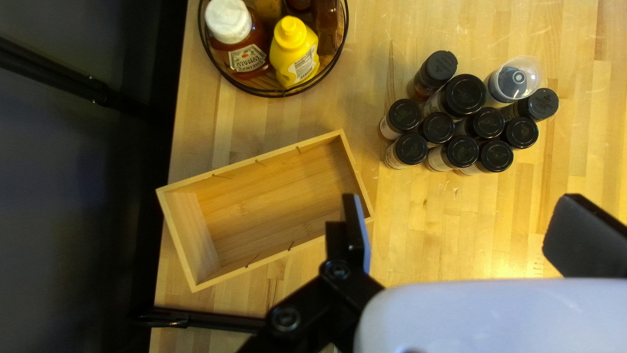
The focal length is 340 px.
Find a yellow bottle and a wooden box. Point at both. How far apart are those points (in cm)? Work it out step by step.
Yellow bottle: at (295, 60), depth ≈ 45.2 cm
Wooden box: at (249, 210), depth ≈ 57.2 cm
Difference across the image ≈ 22.2 cm
Depth difference = 57.2 - 45.2 = 12.0 cm
Total distance = √(difference across the image² + depth difference²) = √(22.2² + 12.0²) = 25.2 cm
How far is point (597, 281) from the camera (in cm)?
8.1
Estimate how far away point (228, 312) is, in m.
0.577
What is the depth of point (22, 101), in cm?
47.8
